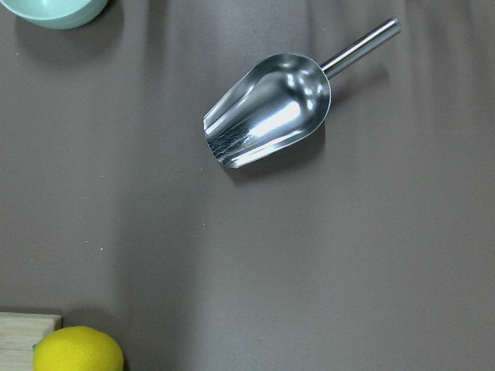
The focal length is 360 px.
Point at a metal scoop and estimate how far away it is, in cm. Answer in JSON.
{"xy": [277, 104], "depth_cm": 39.0}
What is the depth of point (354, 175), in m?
0.41
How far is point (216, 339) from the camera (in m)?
0.39
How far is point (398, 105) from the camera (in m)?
0.42
